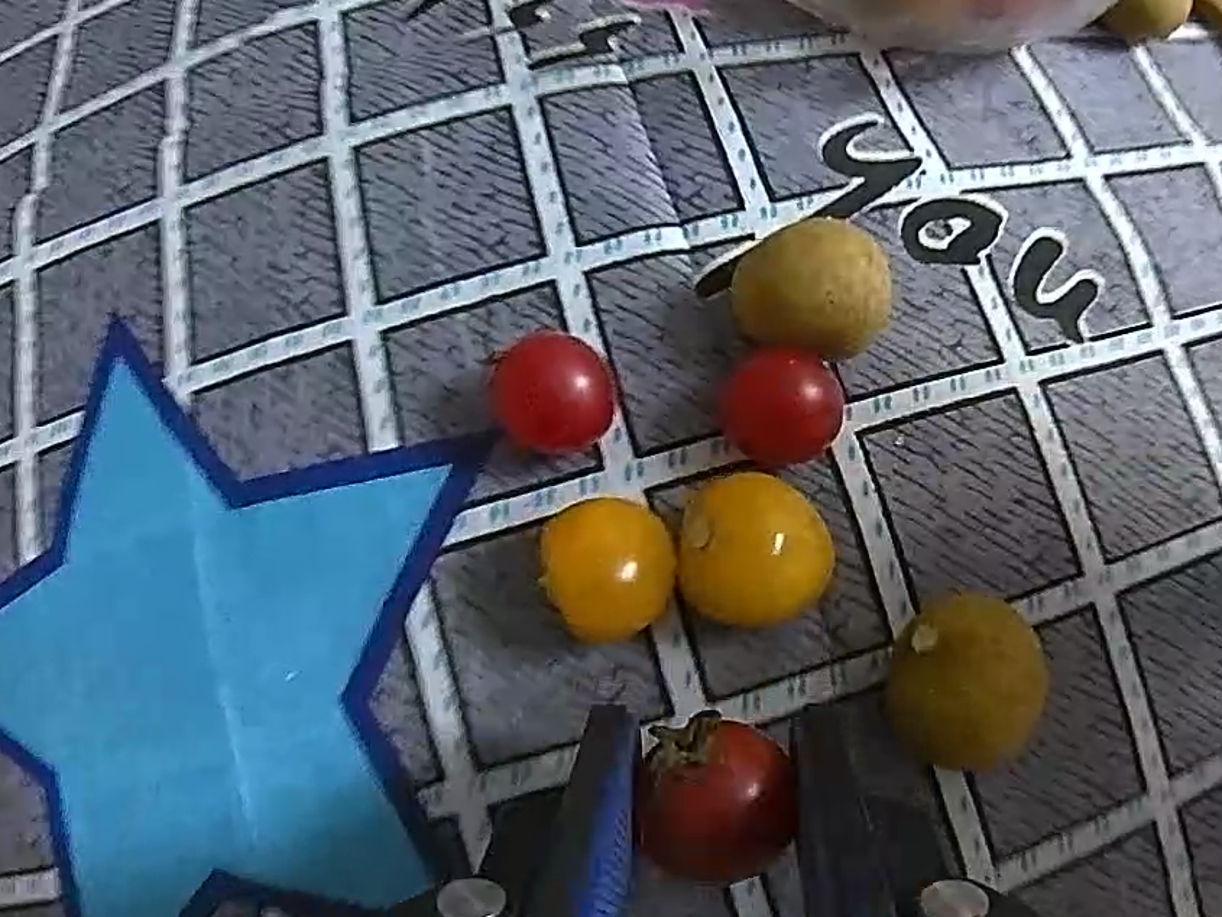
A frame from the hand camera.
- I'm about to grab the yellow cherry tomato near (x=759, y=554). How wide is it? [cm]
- 2.3 cm.
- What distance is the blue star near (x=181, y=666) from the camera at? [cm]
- 13.5 cm.
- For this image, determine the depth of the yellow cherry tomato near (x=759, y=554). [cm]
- 13.1 cm.
